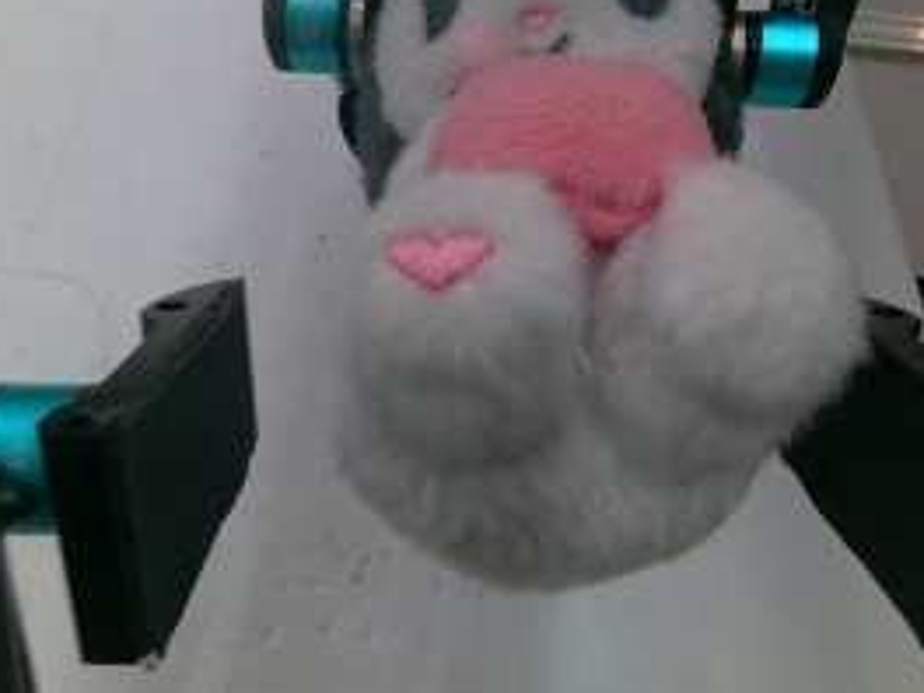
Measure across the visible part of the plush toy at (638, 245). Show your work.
Physical span: about 4.1 cm
Edge pixels: (367, 229), (846, 258)
Span in the image = sqrt((846 - 367)^2 + (258 - 229)^2) = 480 px
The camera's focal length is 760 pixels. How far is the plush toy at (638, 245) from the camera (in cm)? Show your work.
Distance from the camera = focal length * physical span / span in the image = 760 * 4.1 / 480 = 6.5 cm
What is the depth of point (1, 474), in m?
0.072
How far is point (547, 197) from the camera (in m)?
0.068
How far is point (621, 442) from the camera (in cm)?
6.8
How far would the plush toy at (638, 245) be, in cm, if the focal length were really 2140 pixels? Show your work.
Distance from the camera = focal length * physical span / span in the image = 2140 * 4.1 / 480 = 18.3 cm
